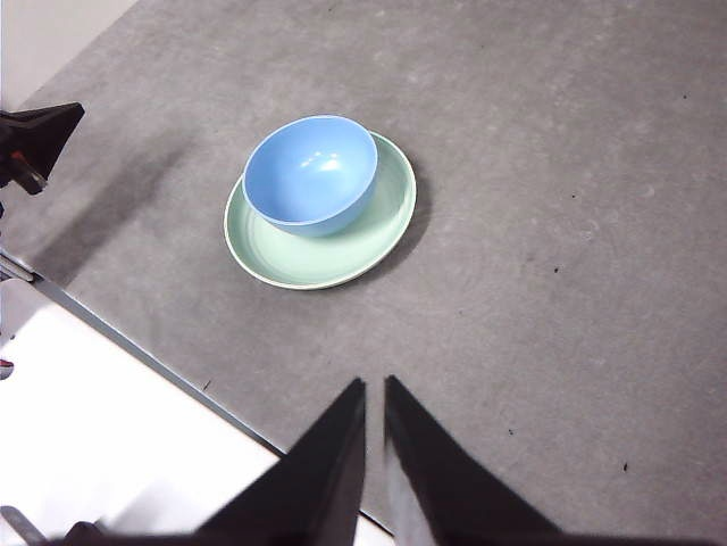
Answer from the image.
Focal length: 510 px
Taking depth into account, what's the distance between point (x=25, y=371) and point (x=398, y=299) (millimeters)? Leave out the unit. 378
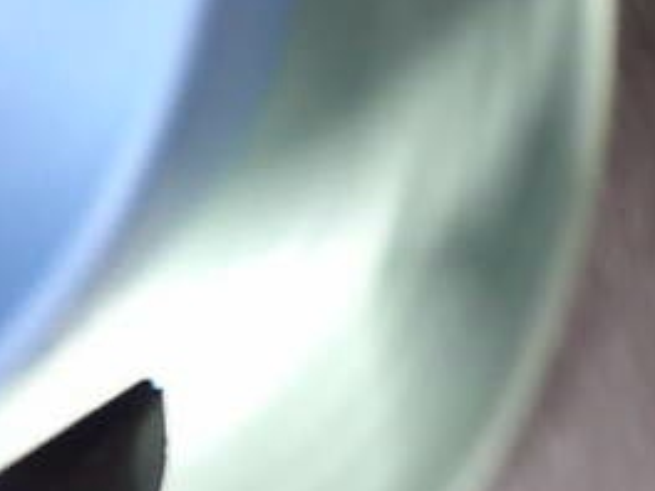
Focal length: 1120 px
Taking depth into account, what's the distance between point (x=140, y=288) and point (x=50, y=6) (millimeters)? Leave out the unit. 44
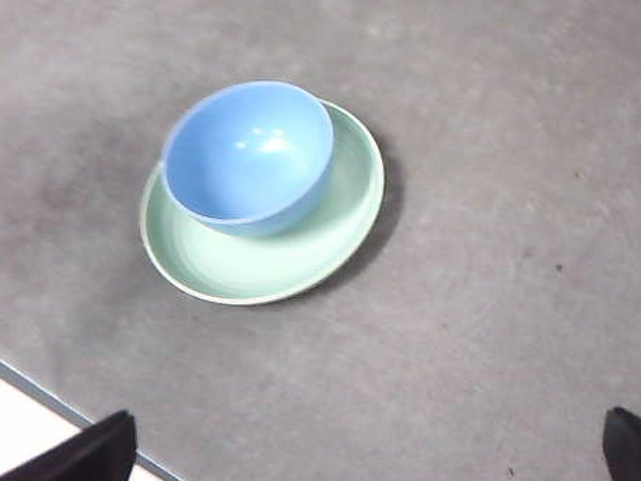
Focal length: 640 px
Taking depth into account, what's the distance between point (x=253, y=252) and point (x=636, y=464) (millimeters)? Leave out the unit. 422
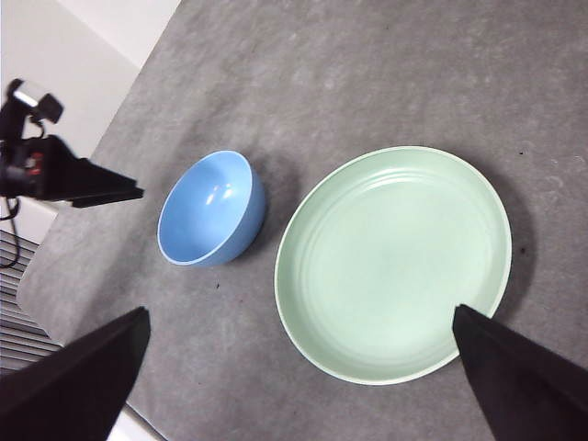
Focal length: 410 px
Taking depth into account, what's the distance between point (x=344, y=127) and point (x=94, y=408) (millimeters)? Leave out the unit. 392
